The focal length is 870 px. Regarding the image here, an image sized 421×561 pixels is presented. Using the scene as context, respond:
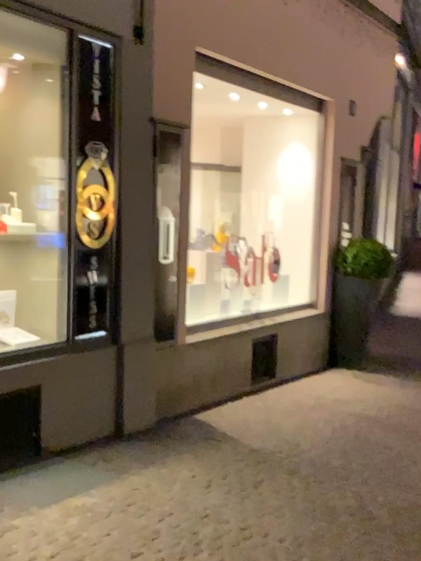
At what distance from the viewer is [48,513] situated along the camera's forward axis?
3933 millimetres

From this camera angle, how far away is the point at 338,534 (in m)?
4.06

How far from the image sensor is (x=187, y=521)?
401 centimetres

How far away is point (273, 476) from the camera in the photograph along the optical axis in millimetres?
4845
